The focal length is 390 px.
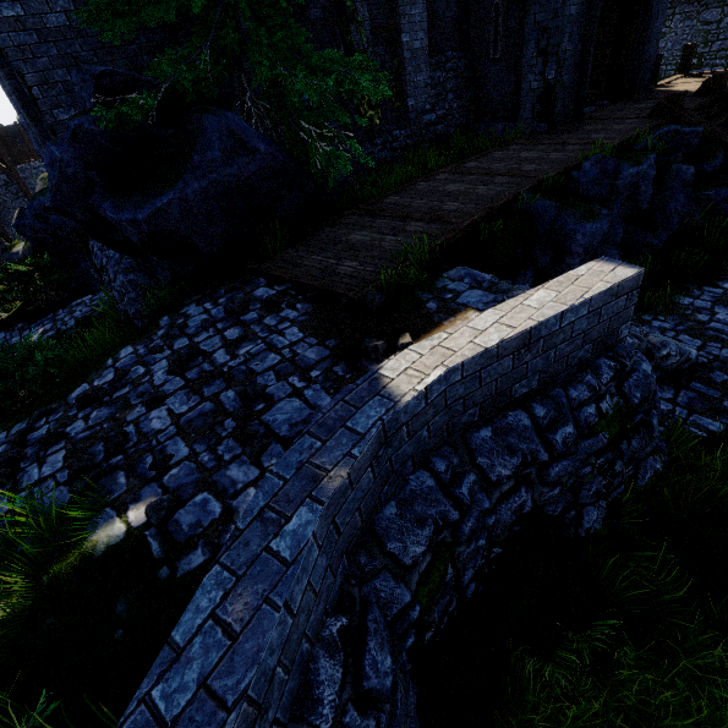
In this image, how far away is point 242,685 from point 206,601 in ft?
1.41

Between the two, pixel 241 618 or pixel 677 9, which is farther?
pixel 677 9

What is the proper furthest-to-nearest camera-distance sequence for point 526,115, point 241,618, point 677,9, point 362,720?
point 677,9 → point 526,115 → point 362,720 → point 241,618

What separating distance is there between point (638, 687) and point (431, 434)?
2794 millimetres

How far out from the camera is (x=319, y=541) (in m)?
2.17

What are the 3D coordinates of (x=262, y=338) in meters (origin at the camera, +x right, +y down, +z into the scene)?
(-1.30, -0.33, 4.99)

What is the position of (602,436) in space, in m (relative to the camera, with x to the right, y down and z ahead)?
(2.26, 0.68, 3.71)

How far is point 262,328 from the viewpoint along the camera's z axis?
5.19 meters

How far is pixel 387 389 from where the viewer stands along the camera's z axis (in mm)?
2870

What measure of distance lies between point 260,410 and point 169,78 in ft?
16.0

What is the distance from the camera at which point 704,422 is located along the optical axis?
524cm

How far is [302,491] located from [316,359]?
2.33 m

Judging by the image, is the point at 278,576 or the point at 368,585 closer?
the point at 278,576

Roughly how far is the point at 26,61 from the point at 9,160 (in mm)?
23092

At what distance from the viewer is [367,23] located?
32.9 feet

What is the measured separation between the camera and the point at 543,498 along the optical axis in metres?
3.66

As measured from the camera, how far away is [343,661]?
2223mm

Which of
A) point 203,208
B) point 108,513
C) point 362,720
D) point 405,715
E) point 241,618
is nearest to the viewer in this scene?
point 241,618

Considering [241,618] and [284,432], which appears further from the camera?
[284,432]

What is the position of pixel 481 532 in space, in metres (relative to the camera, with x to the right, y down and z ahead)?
(1.02, 1.46, 3.40)

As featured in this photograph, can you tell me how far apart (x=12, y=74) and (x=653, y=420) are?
11637 millimetres

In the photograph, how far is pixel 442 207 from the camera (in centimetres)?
776

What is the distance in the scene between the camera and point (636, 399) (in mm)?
3869
